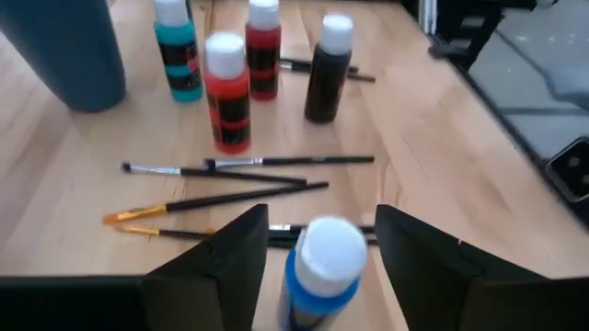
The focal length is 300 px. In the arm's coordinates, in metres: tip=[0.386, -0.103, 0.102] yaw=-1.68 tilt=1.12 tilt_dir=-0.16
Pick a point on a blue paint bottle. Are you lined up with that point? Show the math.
Blue paint bottle: at (321, 262)
Where the gripper would land if lowered vertically: (321, 229)
Error right in the image ≈ -0.001 m
Error up in the image ≈ -0.013 m
Image right, in the arm's axes = (cos(yaw), sin(yaw)) = (cos(-1.68), sin(-1.68)) = (-0.109, -0.994)
Image up, in the arm's axes = (-sin(yaw), cos(yaw)) = (0.994, -0.109)
Move = error right × image right + error up × image up = -0.001 × (-0.109, -0.994) + (-0.013) × (0.994, -0.109) = (-0.013, 0.002) m
New position = tip + move = (0.386, -0.103) + (-0.013, 0.002) = (0.373, -0.101) m
Distance to move = √((-0.013)² + 0.002²) = 0.013 m
Lined up (within 0.02 m)? 0.013 < 0.02, so yes
